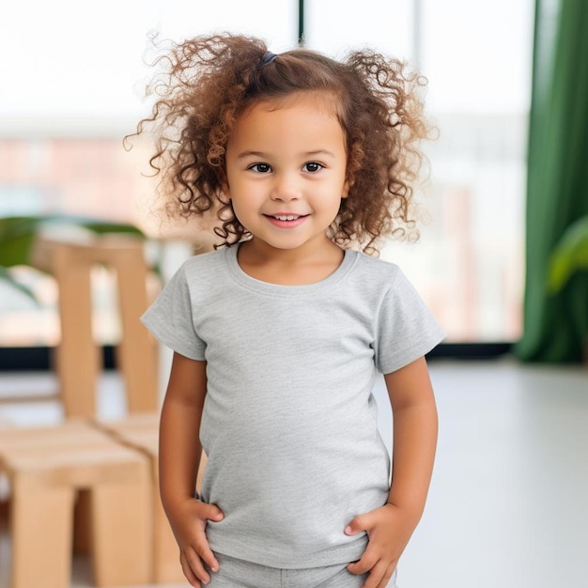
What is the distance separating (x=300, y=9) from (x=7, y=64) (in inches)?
49.9

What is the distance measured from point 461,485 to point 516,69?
2.56 metres

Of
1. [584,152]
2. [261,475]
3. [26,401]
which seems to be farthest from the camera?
[584,152]

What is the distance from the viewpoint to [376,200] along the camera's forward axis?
108cm

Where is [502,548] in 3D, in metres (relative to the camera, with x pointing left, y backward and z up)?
(-0.43, -2.13, -0.52)

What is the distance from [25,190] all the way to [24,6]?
0.79 m

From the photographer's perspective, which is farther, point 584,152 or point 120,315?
point 584,152

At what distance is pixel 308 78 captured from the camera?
97 centimetres

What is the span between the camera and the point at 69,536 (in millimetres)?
1785

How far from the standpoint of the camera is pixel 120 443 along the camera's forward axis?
1901 mm

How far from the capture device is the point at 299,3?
445 centimetres

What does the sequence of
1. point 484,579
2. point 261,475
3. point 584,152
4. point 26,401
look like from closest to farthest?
point 261,475
point 484,579
point 26,401
point 584,152

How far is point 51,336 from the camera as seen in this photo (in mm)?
4672

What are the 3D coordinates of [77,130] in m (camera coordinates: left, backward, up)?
(0.95, -4.57, 0.72)

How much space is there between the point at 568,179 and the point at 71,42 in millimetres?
2204

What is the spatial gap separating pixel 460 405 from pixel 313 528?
276 centimetres

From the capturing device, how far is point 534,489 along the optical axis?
2574mm

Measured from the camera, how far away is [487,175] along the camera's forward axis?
15.5 ft

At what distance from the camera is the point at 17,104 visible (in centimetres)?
445

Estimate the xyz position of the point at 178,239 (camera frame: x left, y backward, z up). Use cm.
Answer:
(24, -217, 12)

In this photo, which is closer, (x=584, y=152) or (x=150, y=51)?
(x=150, y=51)

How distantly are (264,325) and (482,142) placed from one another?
3.87m

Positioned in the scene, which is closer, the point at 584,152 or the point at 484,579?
the point at 484,579
